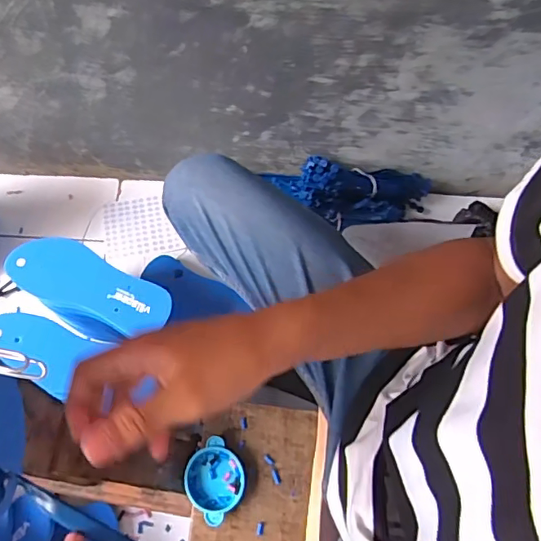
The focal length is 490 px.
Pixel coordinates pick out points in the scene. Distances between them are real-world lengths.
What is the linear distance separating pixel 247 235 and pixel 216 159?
10.6 centimetres

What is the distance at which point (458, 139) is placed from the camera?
2.625 feet

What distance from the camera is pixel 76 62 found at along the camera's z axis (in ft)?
2.156

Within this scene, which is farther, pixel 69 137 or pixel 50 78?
pixel 69 137

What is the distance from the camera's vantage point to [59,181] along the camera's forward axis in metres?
0.900

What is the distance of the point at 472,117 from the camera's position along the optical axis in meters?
0.752

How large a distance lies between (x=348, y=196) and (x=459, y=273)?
0.425 metres

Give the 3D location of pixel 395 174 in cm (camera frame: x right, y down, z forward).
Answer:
(21.0, -17.0, 87.4)

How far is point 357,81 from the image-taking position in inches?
27.25

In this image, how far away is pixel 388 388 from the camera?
0.505 meters

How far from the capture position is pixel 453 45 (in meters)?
0.635

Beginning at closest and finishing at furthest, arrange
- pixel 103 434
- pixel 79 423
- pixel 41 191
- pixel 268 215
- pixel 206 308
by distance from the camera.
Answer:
pixel 103 434, pixel 79 423, pixel 268 215, pixel 206 308, pixel 41 191

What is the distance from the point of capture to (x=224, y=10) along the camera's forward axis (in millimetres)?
581

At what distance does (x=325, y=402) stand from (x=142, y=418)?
335mm

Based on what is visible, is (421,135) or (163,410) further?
(421,135)

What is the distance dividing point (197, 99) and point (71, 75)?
0.193 metres

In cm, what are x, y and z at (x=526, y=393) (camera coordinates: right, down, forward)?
(12.5, 5.9, 27.7)

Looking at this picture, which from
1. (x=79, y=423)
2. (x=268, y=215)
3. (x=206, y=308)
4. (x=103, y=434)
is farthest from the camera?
(x=206, y=308)

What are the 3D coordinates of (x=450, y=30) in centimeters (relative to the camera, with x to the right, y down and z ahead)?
(22.0, -29.9, 61.6)

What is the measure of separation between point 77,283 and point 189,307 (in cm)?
18.5

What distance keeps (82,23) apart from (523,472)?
652mm

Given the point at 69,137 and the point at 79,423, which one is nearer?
the point at 79,423

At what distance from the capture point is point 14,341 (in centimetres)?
60.3
